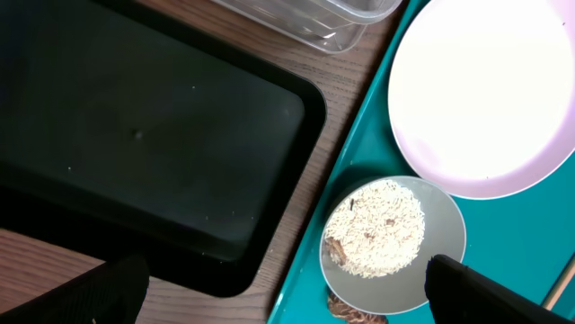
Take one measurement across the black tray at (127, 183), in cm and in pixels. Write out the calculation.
Physical size ≈ 19.4 cm
Opposite edges: (99, 257), (175, 21)
Size in the image = √((175 - 99)² + (257 - 21)²) = 248 px
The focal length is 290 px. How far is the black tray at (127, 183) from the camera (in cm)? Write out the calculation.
Depth = focal length × physical size / size in the image = 290 × 19.4 / 248 = 22.7 cm
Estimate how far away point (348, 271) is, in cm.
26.7
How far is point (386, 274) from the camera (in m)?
0.271
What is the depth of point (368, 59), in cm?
24.8
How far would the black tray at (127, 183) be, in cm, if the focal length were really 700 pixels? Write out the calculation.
Depth = focal length × physical size / size in the image = 700 × 19.4 / 248 = 54.8 cm
